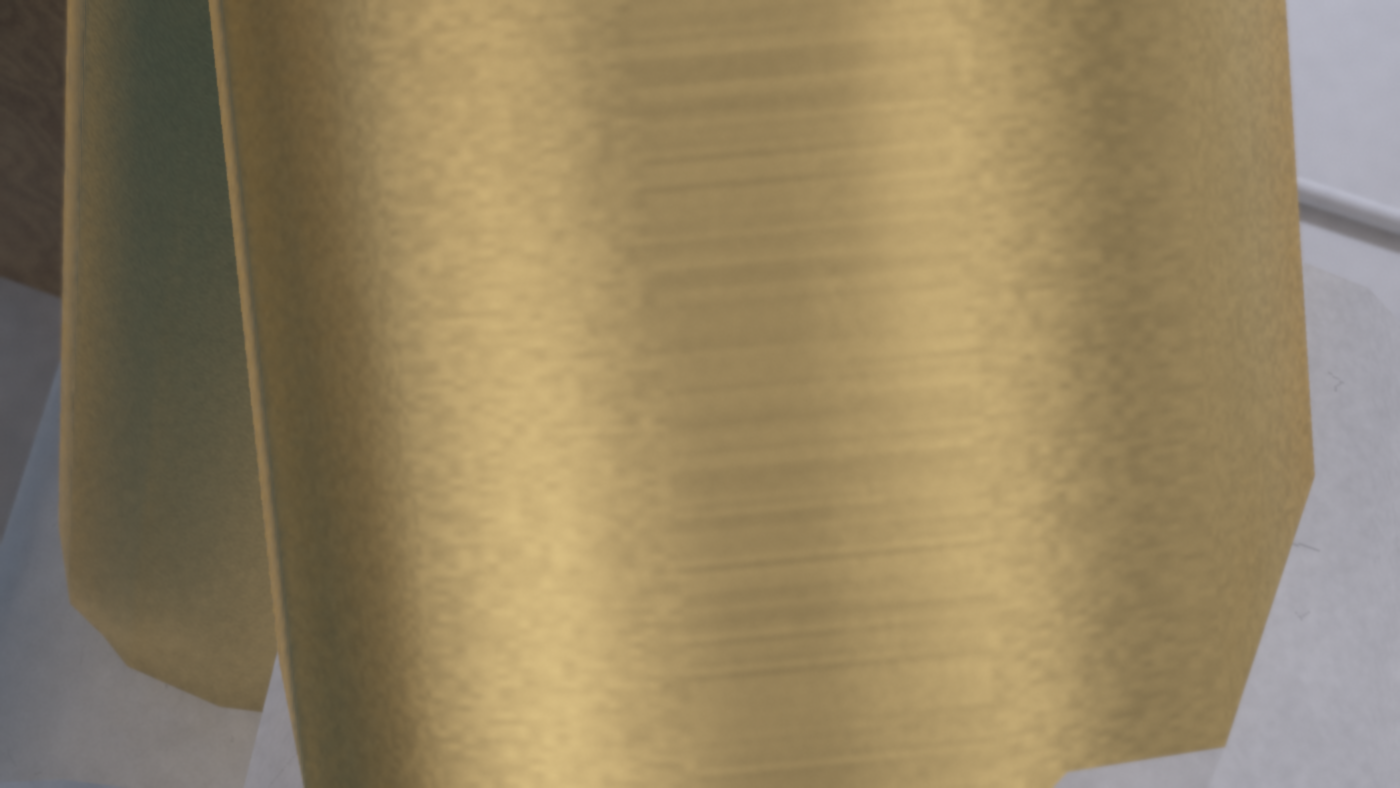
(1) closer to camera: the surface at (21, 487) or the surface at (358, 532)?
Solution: The surface at (358, 532) sits closer.
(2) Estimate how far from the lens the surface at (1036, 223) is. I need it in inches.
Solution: Maybe 5.7 inches.
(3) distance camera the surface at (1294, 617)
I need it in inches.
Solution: I'd estimate 6.3 inches.
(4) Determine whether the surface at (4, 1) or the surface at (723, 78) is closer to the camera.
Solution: the surface at (723, 78)
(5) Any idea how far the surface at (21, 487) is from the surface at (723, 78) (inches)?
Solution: Roughly 13.9 inches in a straight line.
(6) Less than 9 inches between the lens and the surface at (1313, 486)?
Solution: Yes
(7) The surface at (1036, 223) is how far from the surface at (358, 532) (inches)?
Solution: ~2.0 inches
